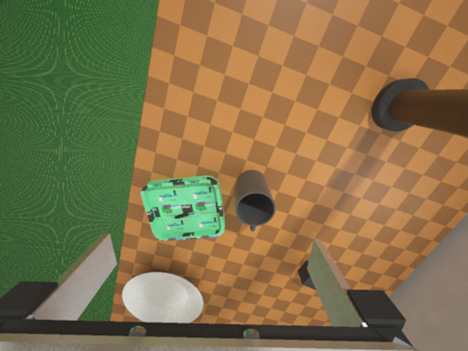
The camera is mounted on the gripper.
Prompt: Where is the mug located at <254, 203> left-right relative to the gripper fingers, and how far? Reply in plain English.
Response: Roughly 5.4cm to the right for the mug located at <254, 203>.

Prompt: How far are the tips of the gripper jaws from the plug located at <183, 215>? Reply in plain English.
Response: Around 36.2cm to the plug located at <183, 215>.

Prompt: Estimate the left/right move needed to align the gripper with the spot at <379, 91>. Reply in plain English.
Response: From here, 27.7cm to the right.

Prompt: Which one is the hand closer to, the spot at <248, 216> or the spot at <442, 107>? Reply in plain English.
Response: The spot at <248, 216> sits closer.

Prompt: how far are the fingertips from the tray located at <183, 202>? Reply in plain English.
Response: The fingertips are 35.7cm from the tray located at <183, 202>.

Prompt: vertical offset of the spot at <379, 91> from the tool axis in the gripper's own frame? Reply in plain English.
Response: About 9.3cm up.

